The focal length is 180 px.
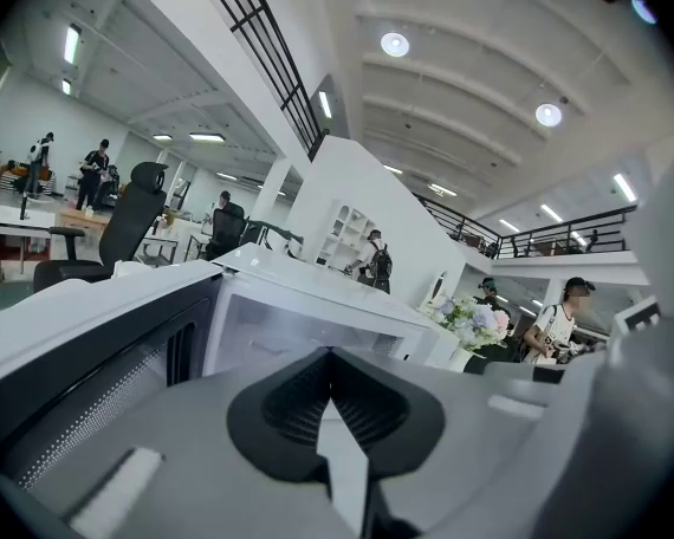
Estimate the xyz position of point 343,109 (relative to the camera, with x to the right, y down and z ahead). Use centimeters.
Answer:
(21.5, -458.5, 407.7)

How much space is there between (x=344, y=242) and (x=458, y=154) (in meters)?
5.334

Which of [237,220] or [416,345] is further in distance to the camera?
[237,220]

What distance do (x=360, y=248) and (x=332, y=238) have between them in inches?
24.50

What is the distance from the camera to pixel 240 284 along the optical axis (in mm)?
191

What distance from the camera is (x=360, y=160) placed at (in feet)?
11.732

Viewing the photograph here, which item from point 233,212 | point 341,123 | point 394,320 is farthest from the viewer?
point 341,123

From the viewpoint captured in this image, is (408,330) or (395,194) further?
(395,194)

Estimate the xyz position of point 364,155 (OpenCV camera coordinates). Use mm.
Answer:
(633, -2548, 3568)

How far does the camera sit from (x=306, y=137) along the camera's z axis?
3.569m

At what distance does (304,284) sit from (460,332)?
1.393ft

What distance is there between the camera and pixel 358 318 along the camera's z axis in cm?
25.0

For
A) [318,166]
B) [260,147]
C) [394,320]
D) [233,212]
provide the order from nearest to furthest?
1. [394,320]
2. [233,212]
3. [260,147]
4. [318,166]

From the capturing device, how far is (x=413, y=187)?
6.831 m

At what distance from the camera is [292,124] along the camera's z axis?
2.904 metres

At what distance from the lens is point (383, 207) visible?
3505mm

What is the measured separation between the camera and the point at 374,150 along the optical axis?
657.7 cm

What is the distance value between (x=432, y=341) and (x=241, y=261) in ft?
1.099

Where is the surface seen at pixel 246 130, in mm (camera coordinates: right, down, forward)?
(-1673, -2587, 2592)

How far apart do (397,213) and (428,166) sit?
431.1 cm

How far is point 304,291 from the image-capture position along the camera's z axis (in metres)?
0.216

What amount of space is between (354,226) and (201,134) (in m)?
3.809
